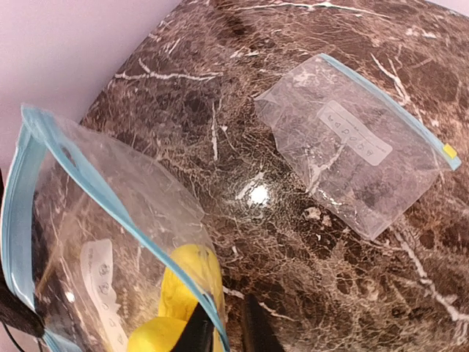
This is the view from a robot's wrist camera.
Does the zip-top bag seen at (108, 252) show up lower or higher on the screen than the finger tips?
Higher.
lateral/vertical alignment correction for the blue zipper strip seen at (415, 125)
18.5cm to the right, 4.8cm up.
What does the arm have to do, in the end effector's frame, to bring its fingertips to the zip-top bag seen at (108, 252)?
16.3cm to the left, 13.6cm down, 16.6cm forward.
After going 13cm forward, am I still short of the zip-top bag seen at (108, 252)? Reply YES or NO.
YES.
